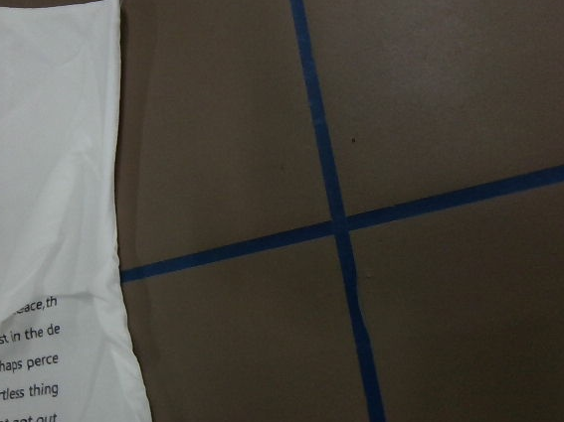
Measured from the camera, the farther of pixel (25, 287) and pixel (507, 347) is pixel (25, 287).
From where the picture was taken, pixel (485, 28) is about 30.8 cm away.
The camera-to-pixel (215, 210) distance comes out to 34.6 cm.
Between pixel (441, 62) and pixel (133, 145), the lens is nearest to pixel (441, 62).
